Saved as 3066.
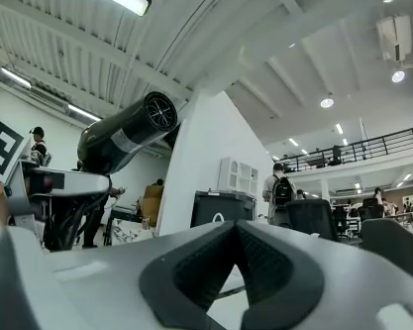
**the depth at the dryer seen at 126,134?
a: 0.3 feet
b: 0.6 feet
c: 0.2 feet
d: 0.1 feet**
b

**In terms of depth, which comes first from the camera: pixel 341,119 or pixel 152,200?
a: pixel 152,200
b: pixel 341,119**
a

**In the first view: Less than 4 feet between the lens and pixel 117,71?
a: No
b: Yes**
a

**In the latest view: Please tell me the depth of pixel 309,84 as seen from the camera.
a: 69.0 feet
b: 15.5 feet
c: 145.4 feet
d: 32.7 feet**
b

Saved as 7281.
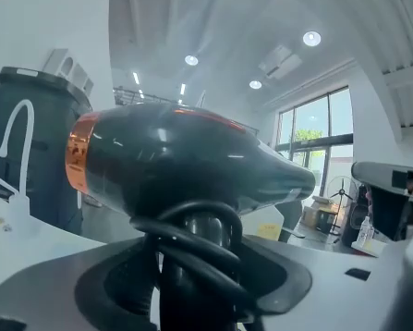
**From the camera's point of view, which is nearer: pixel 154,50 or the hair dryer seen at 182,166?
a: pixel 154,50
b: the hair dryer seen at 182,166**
b

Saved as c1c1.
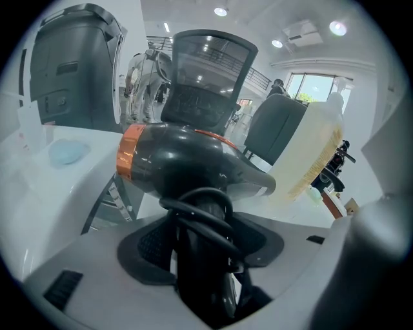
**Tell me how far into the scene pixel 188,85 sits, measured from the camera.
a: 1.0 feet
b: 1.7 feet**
b

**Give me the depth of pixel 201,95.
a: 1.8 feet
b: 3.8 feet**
a

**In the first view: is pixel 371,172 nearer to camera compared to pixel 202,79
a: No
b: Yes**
a

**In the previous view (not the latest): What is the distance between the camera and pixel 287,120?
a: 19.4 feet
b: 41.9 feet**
a

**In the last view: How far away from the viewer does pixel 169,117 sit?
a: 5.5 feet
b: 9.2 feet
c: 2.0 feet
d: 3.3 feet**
c

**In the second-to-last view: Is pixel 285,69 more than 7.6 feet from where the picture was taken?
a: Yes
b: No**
a

